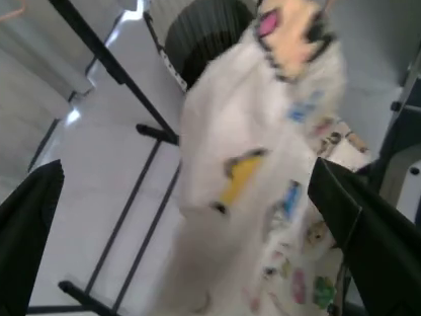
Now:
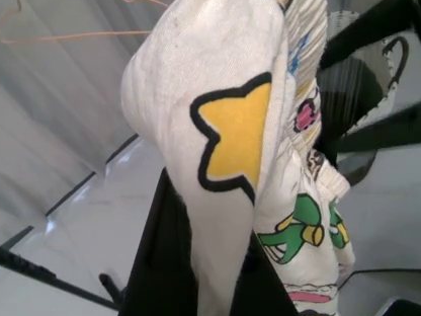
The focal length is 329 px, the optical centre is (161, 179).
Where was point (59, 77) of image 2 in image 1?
out of view
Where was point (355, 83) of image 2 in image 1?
[233, 18]
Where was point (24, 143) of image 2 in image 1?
out of view
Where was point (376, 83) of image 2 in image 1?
[249, 12]
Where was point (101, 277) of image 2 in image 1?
[61, 284]
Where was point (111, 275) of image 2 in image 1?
[71, 279]
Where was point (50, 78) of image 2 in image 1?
out of view
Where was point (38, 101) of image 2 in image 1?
out of view
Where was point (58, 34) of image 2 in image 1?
out of view
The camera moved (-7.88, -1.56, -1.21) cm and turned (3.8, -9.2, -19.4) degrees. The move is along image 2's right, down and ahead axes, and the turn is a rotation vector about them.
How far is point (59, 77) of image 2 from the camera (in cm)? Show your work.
Match in image 1: out of view, so can't triangulate
Depth by eye ≈ 133.9 cm
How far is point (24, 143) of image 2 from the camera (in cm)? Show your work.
Match in image 1: out of view, so can't triangulate
Depth by eye ≈ 142.4 cm
